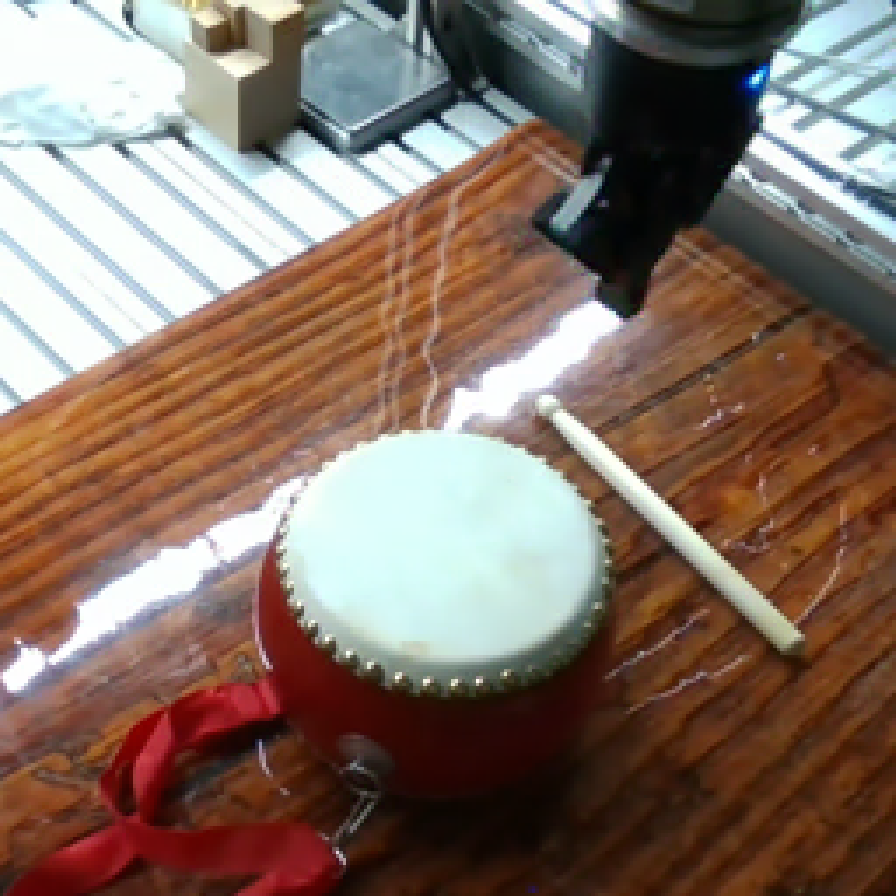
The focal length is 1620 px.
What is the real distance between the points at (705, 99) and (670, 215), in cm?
9.3
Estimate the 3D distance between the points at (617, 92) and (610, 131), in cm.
1.9
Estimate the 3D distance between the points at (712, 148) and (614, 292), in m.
0.09
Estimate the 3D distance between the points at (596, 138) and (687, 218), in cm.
9.0
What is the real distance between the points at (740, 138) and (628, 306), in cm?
9.0
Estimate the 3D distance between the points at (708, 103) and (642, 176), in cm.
5.4
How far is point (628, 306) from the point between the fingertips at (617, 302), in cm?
1.6
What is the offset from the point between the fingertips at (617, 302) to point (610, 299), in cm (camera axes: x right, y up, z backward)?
-0.7, -0.2, 1.9
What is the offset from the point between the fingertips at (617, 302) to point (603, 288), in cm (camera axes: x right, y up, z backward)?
-1.0, 0.3, 1.9
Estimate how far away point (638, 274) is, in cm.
75.1
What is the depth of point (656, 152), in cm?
68.2
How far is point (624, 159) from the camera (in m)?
0.67
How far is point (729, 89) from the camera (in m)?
0.64
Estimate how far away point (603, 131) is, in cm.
66.9
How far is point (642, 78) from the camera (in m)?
0.64
